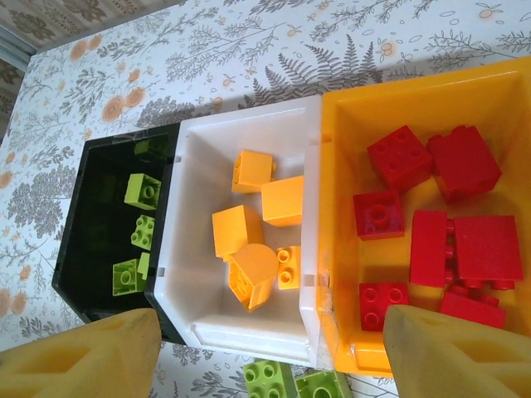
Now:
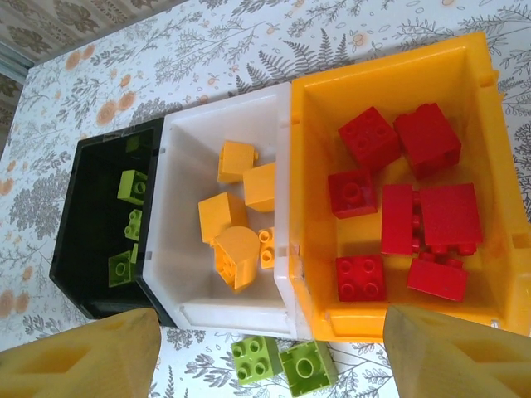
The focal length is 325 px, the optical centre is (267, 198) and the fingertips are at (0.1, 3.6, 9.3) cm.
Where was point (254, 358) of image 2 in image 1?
[267, 383]
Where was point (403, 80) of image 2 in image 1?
[444, 101]
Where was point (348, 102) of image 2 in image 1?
[380, 120]
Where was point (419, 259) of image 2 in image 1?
[451, 292]
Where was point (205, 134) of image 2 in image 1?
[222, 143]
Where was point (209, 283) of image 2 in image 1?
[219, 298]
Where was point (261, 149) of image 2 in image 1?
[280, 159]
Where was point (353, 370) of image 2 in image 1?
out of view
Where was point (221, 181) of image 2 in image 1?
[235, 191]
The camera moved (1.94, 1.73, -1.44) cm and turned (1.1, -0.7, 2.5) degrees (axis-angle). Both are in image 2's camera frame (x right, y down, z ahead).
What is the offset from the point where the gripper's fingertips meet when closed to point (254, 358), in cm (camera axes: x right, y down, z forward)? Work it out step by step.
Same point in image 1: (267, 383)
Lens distortion: small
Corrected for the turn = (267, 383) rotated by (-1.1, 0.7, -2.5) degrees = (279, 391)
Parallax in y = 391 - 358 = 33 px
Pixels from centre = 391 - 198 = 193 px
Depth = (focal length * move down - pixels from centre * move ahead) / parallax = (325 * 1.73 - 193 * (-1.44)) / 33 = (562.25 - (-277.92)) / 33 = 840.17 / 33 = 25.5 cm
Right of the camera: about -1.1 cm
Down from the camera: about 12.7 cm
From the fingertips = (right, down, depth) - fingertips = (-1.1, 12.7, 25.5) - (0.1, 3.6, 9.3) = (-1.2, 9.1, 16.2) cm
Would the fingertips close on that exact spot? no
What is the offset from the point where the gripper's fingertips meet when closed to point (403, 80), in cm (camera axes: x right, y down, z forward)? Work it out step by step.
Same point in image 1: (444, 101)
Lens distortion: small
Corrected for the turn = (444, 101) rotated by (-1.1, 0.7, -2.5) degrees = (444, 99)
Parallax in x = 444 - 403 = 41 px
Pixels from centre = 444 - 267 = 177 px
Depth = (focal length * move right - pixels from centre * move ahead) / parallax = (325 * 1.94 - 177 * (-1.44)) / 41 = (630.5 - (-254.88)) / 41 = 885.38 / 41 = 21.6 cm
Right of the camera = (x - centre x) * depth / focal length = (403 - 267) * 21.6 / 325 = 9.0 cm
Down from the camera = (y - centre y) * depth / focal length = (80 - 198) * 21.6 / 325 = -7.8 cm
From the fingertips = (right, down, depth) - fingertips = (9.0, -7.8, 21.6) - (0.1, 3.6, 9.3) = (8.9, -11.4, 12.3) cm
Would the fingertips close on that exact spot? no
